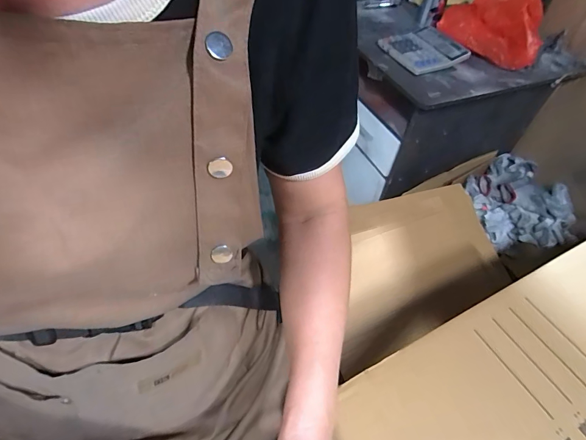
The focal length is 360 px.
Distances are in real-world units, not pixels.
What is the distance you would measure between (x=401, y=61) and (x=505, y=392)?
0.792 metres

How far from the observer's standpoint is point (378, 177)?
1092mm

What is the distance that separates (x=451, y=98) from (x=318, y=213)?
2.193ft

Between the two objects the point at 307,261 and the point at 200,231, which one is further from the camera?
the point at 307,261

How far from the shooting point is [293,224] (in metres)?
0.369

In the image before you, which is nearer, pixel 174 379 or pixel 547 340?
pixel 174 379

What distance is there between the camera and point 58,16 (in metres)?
0.151

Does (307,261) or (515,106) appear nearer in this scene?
(307,261)

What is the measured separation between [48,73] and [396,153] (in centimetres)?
93.7

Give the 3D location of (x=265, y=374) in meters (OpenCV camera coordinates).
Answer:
(-0.033, 0.189, 0.450)

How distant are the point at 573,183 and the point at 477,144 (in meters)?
0.334

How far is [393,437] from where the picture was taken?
0.376 m

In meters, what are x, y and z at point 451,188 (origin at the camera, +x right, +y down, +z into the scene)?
(0.496, -0.100, 1.124)

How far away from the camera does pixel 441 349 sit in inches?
17.67

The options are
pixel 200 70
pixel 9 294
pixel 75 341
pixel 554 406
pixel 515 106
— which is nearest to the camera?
pixel 200 70

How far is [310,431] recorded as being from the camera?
28.1cm

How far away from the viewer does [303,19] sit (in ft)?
0.671

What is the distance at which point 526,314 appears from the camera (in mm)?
482

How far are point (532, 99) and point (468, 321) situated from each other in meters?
0.929

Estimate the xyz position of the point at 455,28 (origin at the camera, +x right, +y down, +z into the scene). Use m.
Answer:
(0.468, -0.550, 1.030)

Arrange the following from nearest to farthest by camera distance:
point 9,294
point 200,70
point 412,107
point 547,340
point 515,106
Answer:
point 200,70 → point 9,294 → point 547,340 → point 412,107 → point 515,106

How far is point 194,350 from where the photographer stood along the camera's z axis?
14.13 inches

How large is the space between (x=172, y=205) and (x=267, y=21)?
4.67 inches
